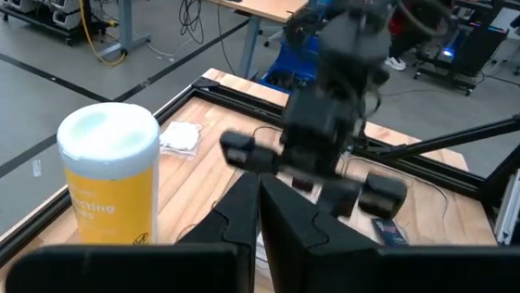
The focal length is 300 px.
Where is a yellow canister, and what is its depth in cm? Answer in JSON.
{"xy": [108, 133], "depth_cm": 32.2}
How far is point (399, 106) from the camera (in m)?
2.934
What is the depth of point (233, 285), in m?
0.036
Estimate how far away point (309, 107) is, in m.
0.271
